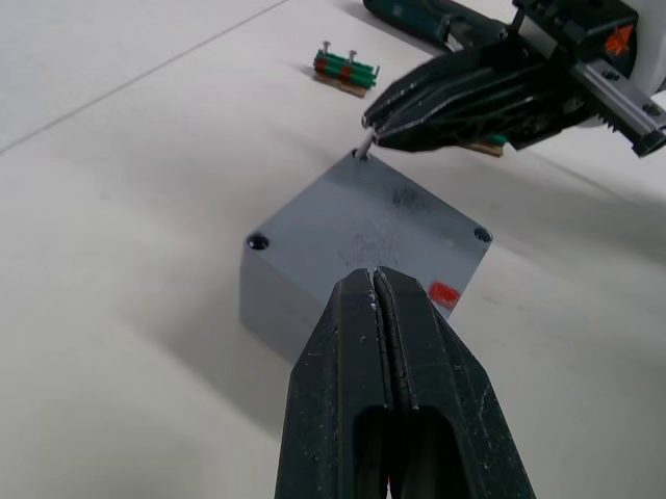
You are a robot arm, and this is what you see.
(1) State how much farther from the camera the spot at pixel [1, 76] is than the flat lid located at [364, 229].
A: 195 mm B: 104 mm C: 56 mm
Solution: B
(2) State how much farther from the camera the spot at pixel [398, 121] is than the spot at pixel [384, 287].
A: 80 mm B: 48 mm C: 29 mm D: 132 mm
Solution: A
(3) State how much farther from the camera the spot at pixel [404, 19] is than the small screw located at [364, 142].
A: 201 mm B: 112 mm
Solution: A
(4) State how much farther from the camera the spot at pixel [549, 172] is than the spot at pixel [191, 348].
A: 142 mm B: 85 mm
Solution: A
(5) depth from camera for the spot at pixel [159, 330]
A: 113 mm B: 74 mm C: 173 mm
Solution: C
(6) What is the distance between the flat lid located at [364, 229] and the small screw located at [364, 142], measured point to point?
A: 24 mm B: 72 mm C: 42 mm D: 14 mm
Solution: C
